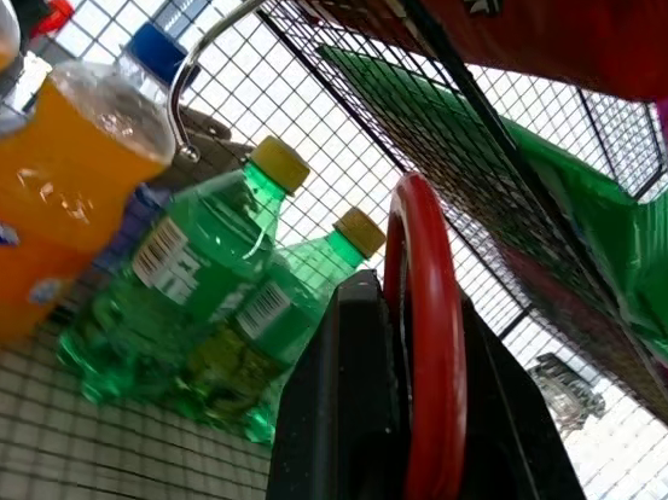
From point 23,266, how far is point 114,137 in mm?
76

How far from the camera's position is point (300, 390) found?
2.63 inches

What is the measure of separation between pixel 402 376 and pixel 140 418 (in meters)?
0.245

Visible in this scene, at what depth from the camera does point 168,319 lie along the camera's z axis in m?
0.265

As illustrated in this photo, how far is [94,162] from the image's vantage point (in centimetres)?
21.3

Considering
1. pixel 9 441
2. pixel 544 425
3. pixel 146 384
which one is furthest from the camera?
pixel 146 384

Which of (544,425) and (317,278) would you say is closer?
(544,425)

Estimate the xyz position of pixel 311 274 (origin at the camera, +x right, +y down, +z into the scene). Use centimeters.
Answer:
(-1.3, 1.5, 28.4)

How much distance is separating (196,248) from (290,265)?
0.194 feet

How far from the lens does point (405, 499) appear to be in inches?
2.32

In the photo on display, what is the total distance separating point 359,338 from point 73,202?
193 mm

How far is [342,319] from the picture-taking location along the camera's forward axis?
0.242 ft

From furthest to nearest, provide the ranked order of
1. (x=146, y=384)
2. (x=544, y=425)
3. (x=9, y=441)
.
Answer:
(x=146, y=384)
(x=9, y=441)
(x=544, y=425)

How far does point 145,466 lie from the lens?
247 mm

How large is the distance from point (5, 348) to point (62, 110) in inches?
4.89

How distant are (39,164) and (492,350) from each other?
0.212 meters

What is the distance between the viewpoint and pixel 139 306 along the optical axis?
262mm

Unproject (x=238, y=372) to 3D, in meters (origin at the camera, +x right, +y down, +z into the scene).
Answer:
(-0.063, 0.082, 0.317)

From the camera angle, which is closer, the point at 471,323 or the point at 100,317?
the point at 471,323

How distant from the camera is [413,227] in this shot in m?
0.067

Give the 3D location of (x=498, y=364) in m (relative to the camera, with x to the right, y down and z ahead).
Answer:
(0.025, 0.017, 0.070)

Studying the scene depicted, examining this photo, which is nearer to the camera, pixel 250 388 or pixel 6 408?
pixel 6 408

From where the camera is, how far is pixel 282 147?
0.771 feet
